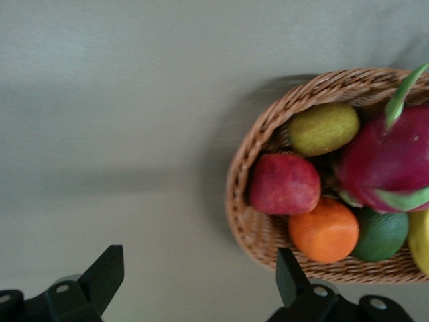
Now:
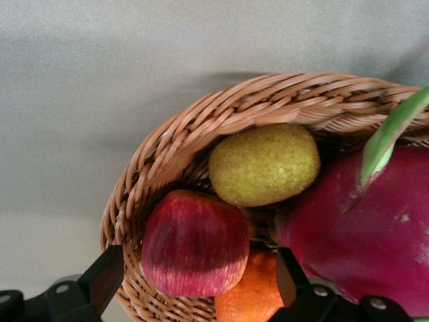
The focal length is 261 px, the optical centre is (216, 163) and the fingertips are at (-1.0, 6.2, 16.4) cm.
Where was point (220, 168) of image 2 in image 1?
[301, 131]
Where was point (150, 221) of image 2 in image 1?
[256, 173]
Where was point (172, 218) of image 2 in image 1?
[274, 165]
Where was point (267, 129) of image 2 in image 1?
[324, 105]
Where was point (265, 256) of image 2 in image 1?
[324, 197]
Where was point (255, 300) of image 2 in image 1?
[326, 219]
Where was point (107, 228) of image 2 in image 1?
[235, 179]
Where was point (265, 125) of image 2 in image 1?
[320, 104]
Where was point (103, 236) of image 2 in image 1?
[233, 185]
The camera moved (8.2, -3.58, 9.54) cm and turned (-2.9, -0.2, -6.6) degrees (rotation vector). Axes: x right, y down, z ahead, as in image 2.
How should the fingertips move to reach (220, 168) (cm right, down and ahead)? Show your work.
Same point in image 1: (301, 131)
Lens distortion: small
Without the rotation = (301, 131) rotated by (2.9, 0.2, 6.6) degrees = (306, 128)
Parallax in x = 306 - 220 = 86 px
Pixels from centre = 306 - 216 = 90 px
Depth = (focal length * move right - pixels from centre * move ahead) / parallax = (261 * 8.2 - 90 * 9.54) / 86 = (2140.2 - 858.6) / 86 = 1281.6 / 86 = 14.9 cm
Right of the camera = (x - centre x) * depth / focal length = (220 - 216) * 14.9 / 261 = 0.2 cm
Down from the camera = (y - centre y) * depth / focal length = (168 - 163) * 14.9 / 261 = 0.3 cm
Offset = (right, down, depth) - fingertips = (0.2, 0.3, 14.9) - (-1.0, 6.2, 16.4) = (1.2, -5.9, -1.5) cm
Between the fingers? no
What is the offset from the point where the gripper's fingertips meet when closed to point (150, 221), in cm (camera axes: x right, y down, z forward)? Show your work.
Same point in image 1: (256, 173)
Lens distortion: small
Without the rotation = (256, 173) rotated by (2.9, 0.2, 6.6) degrees = (256, 164)
Parallax in x = 256 - 150 = 106 px
Pixels from centre = 256 - 216 = 40 px
Depth = (focal length * move right - pixels from centre * move ahead) / parallax = (261 * 8.2 - 40 * 9.54) / 106 = (2140.2 - 381.6) / 106 = 1758.6 / 106 = 16.6 cm
Right of the camera = (x - centre x) * depth / focal length = (150 - 216) * 16.6 / 261 = -4.2 cm
Down from the camera = (y - centre y) * depth / focal length = (221 - 163) * 16.6 / 261 = 3.7 cm
Offset = (right, down, depth) - fingertips = (-4.2, 3.7, 16.6) - (-1.0, 6.2, 16.4) = (-3.2, -2.5, 0.2) cm
Between the fingers? no
